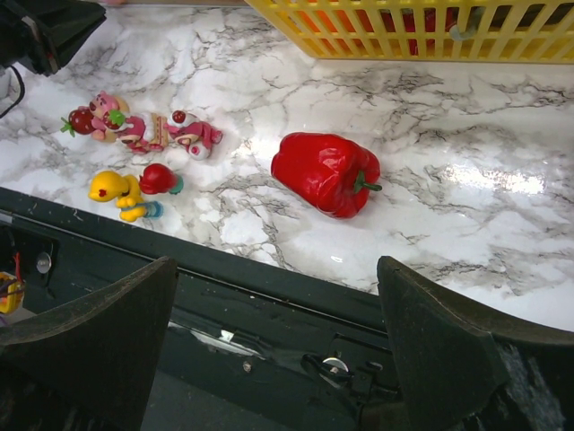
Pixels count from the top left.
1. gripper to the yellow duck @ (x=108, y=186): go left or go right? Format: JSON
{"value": "left"}
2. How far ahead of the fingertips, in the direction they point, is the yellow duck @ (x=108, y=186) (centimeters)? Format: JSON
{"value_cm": 20.6}
